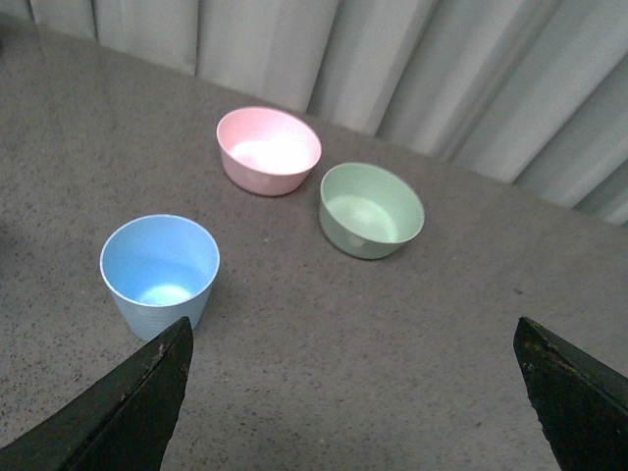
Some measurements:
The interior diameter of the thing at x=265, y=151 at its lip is 11.6 cm.
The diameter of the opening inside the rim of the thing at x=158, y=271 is 7.2 cm.
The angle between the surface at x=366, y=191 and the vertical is 24 deg.
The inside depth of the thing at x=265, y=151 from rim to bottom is 4.4 cm.
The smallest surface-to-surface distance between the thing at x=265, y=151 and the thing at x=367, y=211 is 1.8 cm.
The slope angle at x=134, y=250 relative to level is 82 deg.
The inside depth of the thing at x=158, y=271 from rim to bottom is 7.7 cm.
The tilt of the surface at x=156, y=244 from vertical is 7 deg.
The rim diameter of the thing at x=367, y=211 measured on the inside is 10.9 cm.
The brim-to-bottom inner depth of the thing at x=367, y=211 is 4.5 cm.
